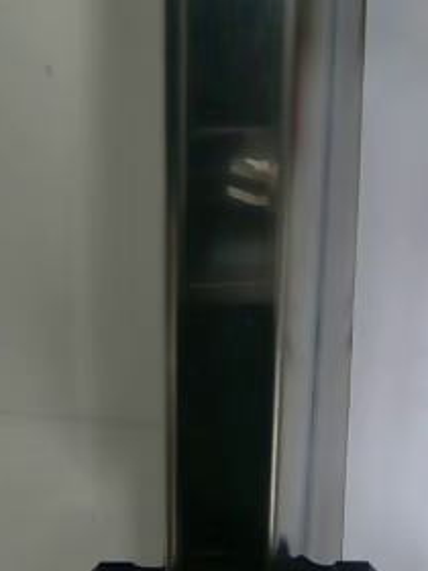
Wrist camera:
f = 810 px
- camera range to point (58, 292): 10.6 centimeters
- depth of point (74, 92): 9.6 centimeters
- point (74, 221) z distance from camera: 10.3 centimeters
- range point (74, 221) to point (382, 109): 4.1 centimeters
- point (21, 378) to point (58, 292) dist: 1.4 centimeters
